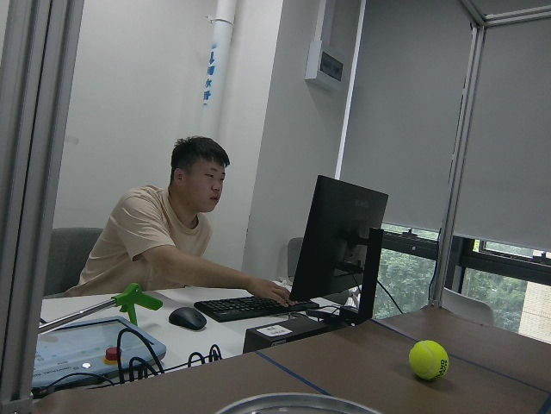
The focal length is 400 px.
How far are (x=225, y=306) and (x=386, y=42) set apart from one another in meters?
2.270

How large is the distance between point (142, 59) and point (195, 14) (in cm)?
50.9

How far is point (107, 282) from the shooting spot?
127.7cm

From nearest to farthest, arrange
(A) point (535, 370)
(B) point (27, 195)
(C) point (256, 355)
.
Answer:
(B) point (27, 195), (C) point (256, 355), (A) point (535, 370)

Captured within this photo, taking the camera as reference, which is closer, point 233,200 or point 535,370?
point 535,370

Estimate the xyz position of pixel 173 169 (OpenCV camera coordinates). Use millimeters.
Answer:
(-347, -133, 1360)

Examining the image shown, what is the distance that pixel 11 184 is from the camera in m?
0.398

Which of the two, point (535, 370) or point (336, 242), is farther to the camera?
point (336, 242)

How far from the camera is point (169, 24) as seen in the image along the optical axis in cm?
251.5

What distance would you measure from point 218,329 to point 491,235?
1.795 metres

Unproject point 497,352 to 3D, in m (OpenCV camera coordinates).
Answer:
(0.519, 0.336, 0.932)

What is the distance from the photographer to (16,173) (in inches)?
15.63

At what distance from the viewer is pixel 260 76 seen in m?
2.391

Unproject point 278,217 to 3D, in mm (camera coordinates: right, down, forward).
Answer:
(19, 58, 2542)

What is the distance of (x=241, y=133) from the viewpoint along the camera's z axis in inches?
96.22

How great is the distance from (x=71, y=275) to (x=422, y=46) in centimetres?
241.4

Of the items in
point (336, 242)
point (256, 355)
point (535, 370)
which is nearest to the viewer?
point (256, 355)

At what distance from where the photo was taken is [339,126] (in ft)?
9.366

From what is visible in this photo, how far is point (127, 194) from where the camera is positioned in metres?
1.303

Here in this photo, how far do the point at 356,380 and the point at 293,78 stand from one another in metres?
2.105

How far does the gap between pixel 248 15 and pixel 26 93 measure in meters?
2.356

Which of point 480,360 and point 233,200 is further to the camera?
point 233,200

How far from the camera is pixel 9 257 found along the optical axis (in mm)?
404
